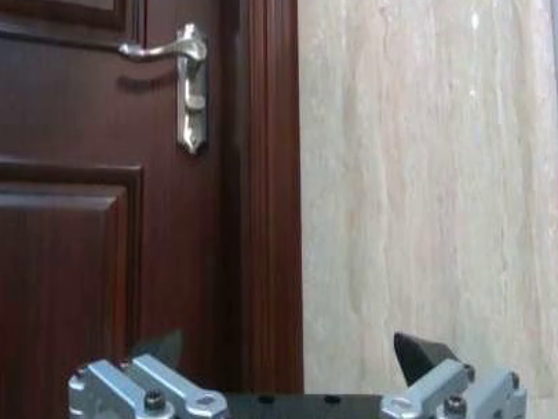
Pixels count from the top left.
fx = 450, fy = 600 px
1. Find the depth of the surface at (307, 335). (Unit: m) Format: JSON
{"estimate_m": 0.576}
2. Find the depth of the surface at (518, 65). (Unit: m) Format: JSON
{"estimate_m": 0.759}
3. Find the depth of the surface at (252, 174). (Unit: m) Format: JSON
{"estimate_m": 0.567}
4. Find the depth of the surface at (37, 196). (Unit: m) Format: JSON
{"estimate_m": 0.567}
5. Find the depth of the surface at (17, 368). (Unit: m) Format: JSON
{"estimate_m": 0.544}
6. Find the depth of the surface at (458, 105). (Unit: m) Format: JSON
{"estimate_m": 0.703}
